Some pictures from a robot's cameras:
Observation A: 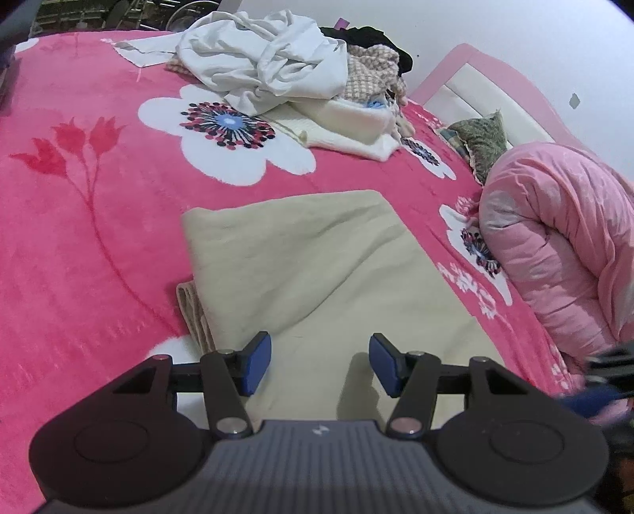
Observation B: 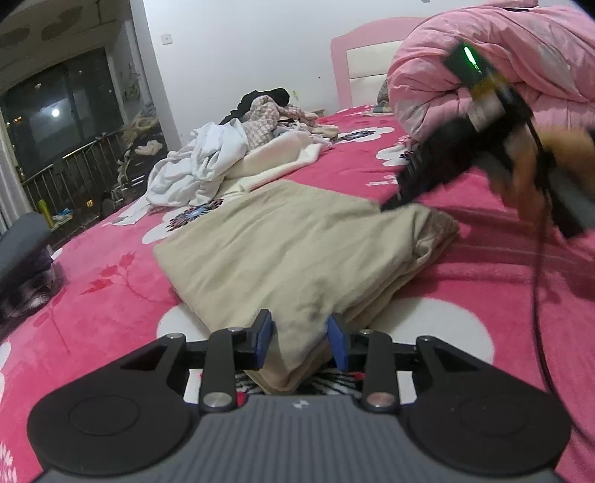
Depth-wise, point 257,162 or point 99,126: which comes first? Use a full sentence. Of point 257,162 and point 99,126, the one in front from the camera's view is point 257,162.
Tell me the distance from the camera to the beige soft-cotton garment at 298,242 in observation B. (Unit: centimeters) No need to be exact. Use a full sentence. Relative to the camera, the beige soft-cotton garment at 298,242 in observation B sits at a depth of 24 cm.
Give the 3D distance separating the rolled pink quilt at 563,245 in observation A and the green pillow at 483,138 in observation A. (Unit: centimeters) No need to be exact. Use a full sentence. The Euclidean distance from the rolled pink quilt at 563,245 in observation A to the green pillow at 483,138 in observation A measures 80 cm.
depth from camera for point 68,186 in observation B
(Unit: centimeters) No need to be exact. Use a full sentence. Along the camera's viewing axis, point 68,186 in observation B is 228 cm out.
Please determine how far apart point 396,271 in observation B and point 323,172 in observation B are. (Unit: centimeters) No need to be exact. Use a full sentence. The 3D distance between point 396,271 in observation B and point 323,172 in observation B comes to 39 cm.
